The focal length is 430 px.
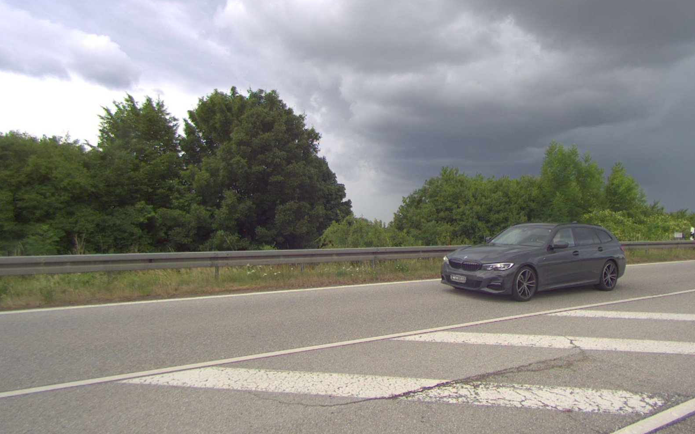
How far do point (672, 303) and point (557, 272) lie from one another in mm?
1908

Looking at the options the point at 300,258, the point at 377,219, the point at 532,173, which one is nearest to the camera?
the point at 300,258

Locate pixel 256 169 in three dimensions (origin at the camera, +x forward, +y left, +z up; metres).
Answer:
(19.00, 3.97, 1.98)

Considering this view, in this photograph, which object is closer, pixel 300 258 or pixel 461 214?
pixel 300 258

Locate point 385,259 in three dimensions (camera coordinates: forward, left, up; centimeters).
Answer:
(1149, -102, -110)

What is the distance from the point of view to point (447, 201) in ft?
70.3

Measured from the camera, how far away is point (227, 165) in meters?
18.9

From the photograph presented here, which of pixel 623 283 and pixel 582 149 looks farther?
pixel 582 149

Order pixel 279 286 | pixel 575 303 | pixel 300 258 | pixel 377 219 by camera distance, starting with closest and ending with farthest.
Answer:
pixel 575 303
pixel 279 286
pixel 300 258
pixel 377 219

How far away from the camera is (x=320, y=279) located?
958 centimetres

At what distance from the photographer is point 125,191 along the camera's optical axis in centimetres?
1933

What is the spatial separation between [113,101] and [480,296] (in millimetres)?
21307

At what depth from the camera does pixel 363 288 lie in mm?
8953

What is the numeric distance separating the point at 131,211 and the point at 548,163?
1907 centimetres

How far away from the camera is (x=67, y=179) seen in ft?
52.9

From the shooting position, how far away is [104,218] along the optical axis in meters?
17.2

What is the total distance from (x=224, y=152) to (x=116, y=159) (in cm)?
469

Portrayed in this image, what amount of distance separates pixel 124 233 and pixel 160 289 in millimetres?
11256

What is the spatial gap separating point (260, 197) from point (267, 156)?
7.53ft

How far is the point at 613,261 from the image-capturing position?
9.66 meters

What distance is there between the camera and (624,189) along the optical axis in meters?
25.8

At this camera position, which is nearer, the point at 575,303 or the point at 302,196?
the point at 575,303

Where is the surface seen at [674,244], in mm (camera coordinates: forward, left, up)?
(20084, -15351, -1224)
